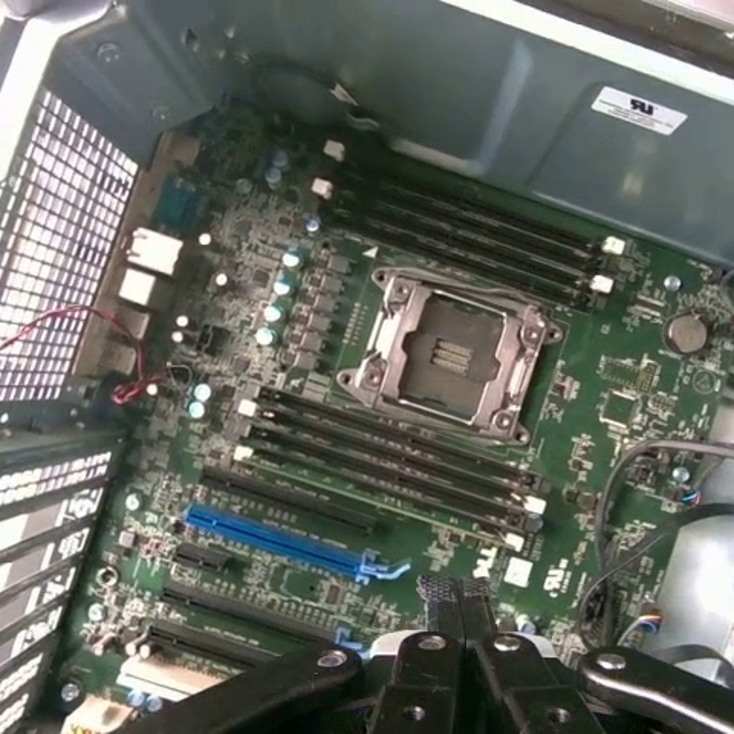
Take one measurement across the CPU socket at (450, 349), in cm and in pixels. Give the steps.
True span ≈ 7.4 cm
Endpoints: (432, 424), (467, 286)
Span in pixels = √((467 − 432)² + (424 − 286)²) = 142 px
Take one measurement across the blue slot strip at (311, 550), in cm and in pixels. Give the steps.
True span ≈ 11.1 cm
Endpoints: (185, 511), (398, 577)
Span in pixels = √((398 − 185)² + (577 − 511)²) = 223 px
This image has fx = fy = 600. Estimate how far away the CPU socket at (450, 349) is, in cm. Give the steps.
Distance from the camera = focal length × true span / span in pixels = 600 × 7.4 / 142 = 31.3 cm
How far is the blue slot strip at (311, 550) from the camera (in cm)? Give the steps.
Distance from the camera = focal length × true span / span in pixels = 600 × 11.1 / 223 = 29.9 cm
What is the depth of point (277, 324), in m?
0.310
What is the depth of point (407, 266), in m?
0.314
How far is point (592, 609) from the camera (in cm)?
30.8
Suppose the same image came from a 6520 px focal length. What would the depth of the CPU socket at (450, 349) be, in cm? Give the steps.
Distance from the camera = focal length × true span / span in pixels = 6520 × 7.4 / 142 = 339.8 cm
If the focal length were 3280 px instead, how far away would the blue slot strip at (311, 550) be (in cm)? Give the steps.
Distance from the camera = focal length × true span / span in pixels = 3280 × 11.1 / 223 = 163.3 cm
